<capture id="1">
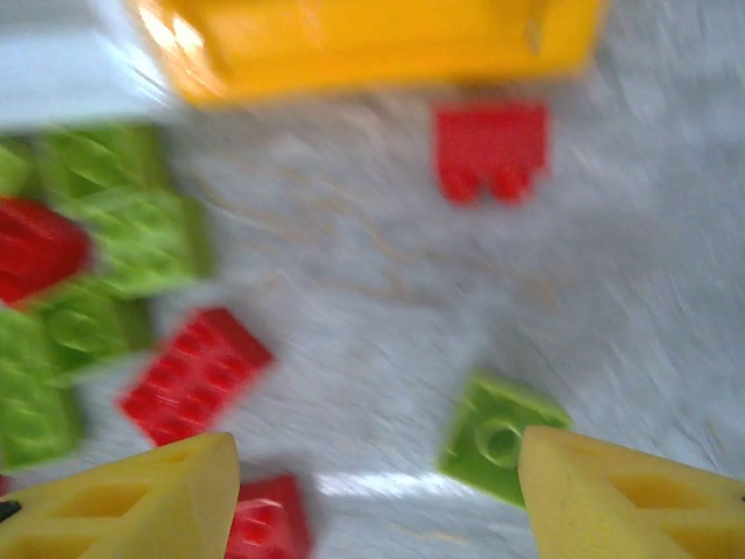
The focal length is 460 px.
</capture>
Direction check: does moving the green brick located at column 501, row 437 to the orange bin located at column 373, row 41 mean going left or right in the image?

left

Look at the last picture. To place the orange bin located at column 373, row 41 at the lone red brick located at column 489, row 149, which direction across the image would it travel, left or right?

right

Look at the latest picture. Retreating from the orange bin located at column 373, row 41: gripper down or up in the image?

down

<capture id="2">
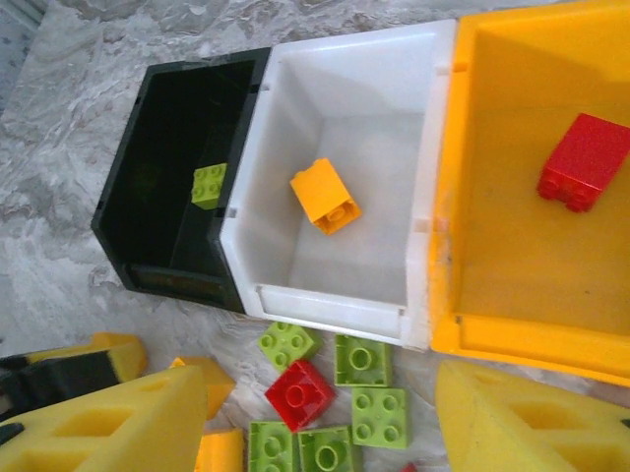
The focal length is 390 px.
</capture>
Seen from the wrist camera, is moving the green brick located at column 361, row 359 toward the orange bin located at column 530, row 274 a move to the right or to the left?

right

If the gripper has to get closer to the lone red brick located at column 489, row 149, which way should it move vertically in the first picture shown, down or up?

up

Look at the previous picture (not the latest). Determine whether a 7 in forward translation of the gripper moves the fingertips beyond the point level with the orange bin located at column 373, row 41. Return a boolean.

True

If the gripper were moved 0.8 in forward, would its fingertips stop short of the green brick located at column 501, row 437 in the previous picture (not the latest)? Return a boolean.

True

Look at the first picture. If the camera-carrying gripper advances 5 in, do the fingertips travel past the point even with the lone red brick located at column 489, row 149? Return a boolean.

True

